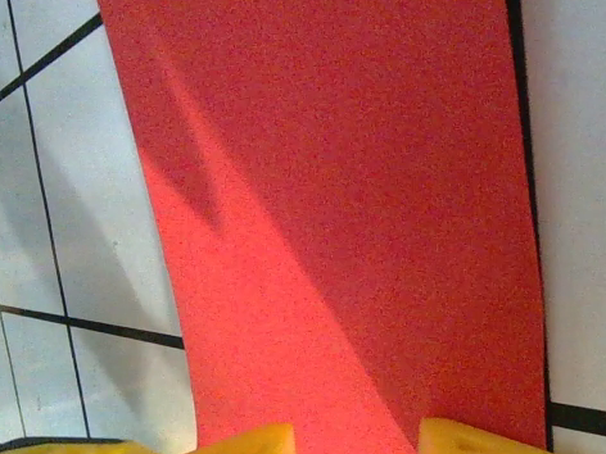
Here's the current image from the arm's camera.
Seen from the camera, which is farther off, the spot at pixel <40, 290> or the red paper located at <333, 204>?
The spot at pixel <40, 290>.
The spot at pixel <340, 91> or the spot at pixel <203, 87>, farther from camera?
The spot at pixel <203, 87>.
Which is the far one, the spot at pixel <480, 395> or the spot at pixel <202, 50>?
The spot at pixel <202, 50>.
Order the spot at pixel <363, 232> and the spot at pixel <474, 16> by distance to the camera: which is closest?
The spot at pixel <474, 16>.
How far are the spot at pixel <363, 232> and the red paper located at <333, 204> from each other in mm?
9 mm.
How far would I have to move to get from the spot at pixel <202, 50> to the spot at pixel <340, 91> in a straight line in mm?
43 mm.
